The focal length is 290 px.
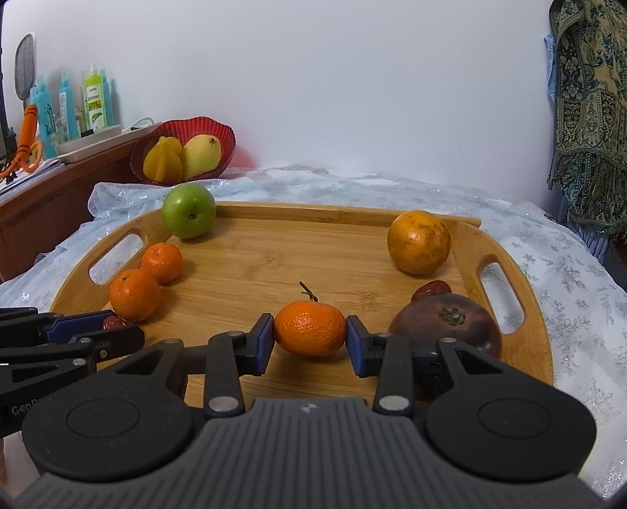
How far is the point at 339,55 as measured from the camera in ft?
1.642

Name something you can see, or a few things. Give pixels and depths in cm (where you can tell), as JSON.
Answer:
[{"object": "pale tablecloth", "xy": [392, 183]}, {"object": "large orange", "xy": [418, 242], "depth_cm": 20.8}, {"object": "stemmed mandarin", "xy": [309, 328], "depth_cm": 12.9}, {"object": "red bowl", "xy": [220, 130]}, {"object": "dark brown fruit", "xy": [447, 327], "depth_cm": 12.6}]

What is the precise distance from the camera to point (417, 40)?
44.5 cm

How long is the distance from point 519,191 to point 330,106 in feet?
1.569

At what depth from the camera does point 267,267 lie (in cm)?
24.9

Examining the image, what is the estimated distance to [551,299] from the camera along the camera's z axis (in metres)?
0.204

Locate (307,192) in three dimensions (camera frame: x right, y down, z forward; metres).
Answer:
(-0.005, -0.089, 0.441)

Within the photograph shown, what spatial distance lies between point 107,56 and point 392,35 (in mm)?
779

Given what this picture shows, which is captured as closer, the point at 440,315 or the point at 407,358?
the point at 407,358

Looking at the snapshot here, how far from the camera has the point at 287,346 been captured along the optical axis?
0.435 feet

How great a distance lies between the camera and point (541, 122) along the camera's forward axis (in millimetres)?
451

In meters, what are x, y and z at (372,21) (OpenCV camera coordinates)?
(0.126, -0.460, 0.445)

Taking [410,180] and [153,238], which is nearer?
[153,238]

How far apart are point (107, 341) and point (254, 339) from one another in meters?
0.101

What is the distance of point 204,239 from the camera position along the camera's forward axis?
0.964ft

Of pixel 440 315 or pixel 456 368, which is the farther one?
pixel 440 315

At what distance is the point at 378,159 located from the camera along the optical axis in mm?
599

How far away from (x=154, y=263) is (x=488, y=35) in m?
0.694
